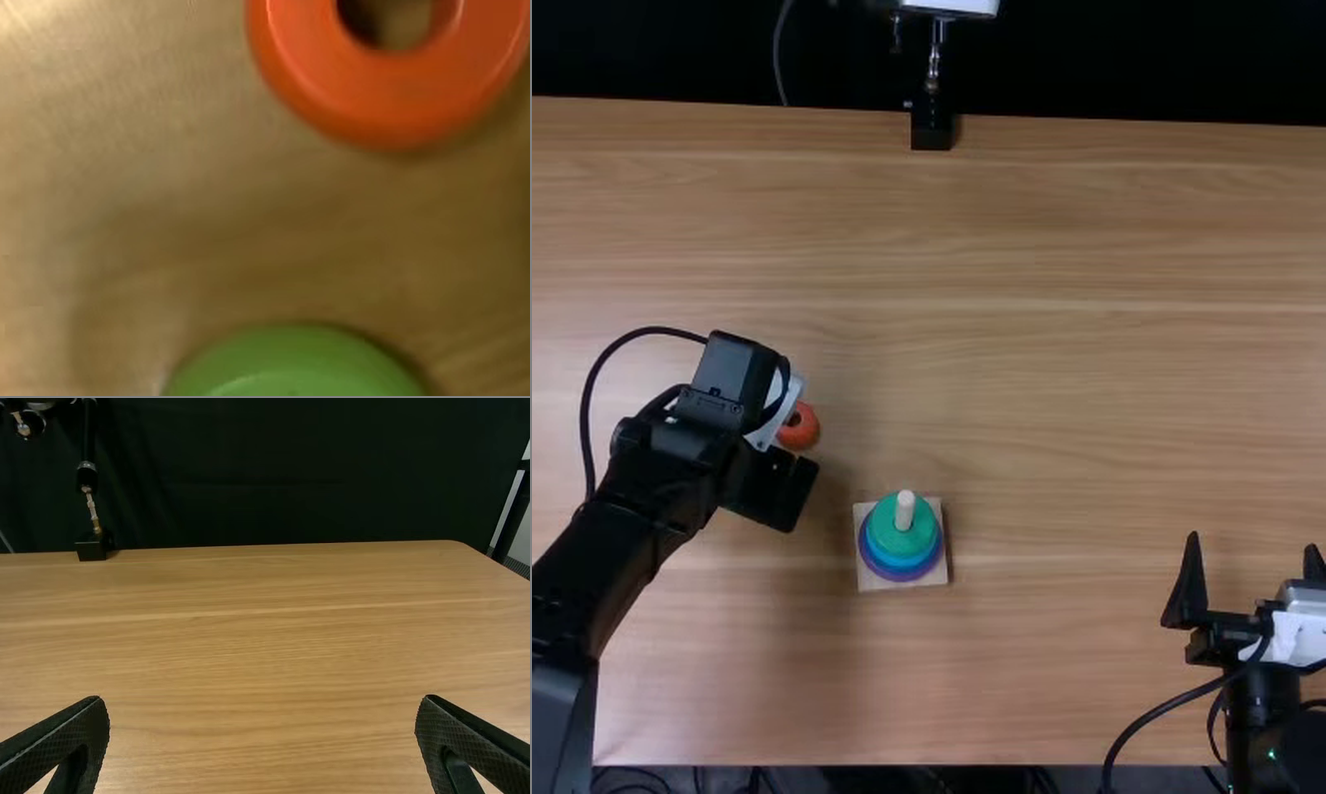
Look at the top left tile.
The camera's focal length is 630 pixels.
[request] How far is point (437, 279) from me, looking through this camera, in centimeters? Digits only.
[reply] 11.2
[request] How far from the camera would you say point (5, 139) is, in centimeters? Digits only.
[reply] 11.3
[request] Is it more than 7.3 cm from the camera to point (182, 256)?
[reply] Yep.
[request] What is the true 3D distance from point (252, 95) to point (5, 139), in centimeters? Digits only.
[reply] 4.5
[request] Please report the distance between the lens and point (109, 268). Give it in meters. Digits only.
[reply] 0.115
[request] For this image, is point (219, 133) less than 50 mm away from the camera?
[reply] Nope.
